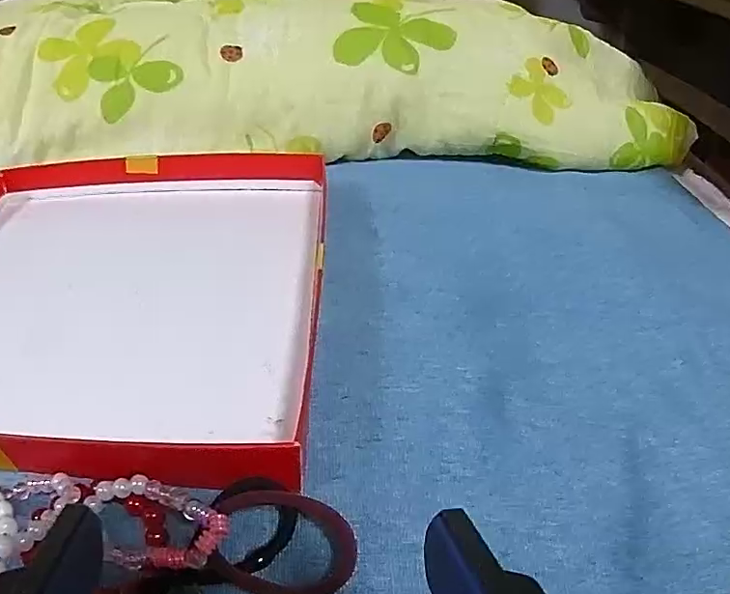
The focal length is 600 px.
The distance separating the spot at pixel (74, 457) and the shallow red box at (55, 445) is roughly 1.0 cm.
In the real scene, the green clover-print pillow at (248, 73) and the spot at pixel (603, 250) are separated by 30.5 cm, point to point.
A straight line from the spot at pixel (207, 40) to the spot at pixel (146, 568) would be 43.1 cm long.
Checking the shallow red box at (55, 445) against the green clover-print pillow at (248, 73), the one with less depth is the shallow red box.
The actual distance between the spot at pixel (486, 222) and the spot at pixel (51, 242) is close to 30.2 cm.
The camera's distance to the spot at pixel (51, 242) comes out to 36.0 cm.
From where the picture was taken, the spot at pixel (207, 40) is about 46.8 cm away.
